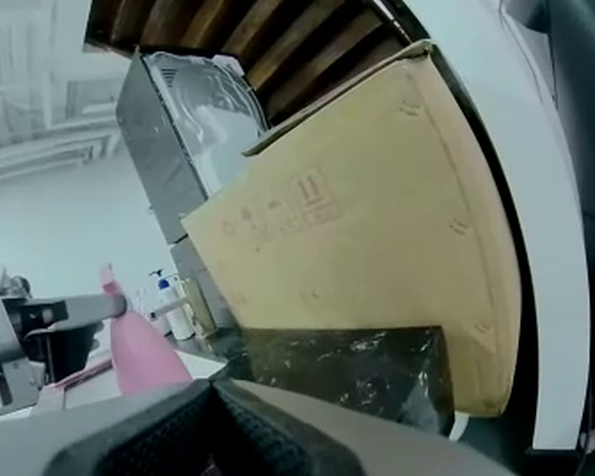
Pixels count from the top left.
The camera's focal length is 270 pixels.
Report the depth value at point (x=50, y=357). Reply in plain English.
Around 205 mm.
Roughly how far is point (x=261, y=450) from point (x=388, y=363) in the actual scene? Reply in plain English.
~243 mm
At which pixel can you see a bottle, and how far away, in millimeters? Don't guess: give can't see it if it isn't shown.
(x=142, y=361), 233 mm
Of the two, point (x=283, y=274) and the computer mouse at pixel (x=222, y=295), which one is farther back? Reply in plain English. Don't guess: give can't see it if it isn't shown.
can't see it
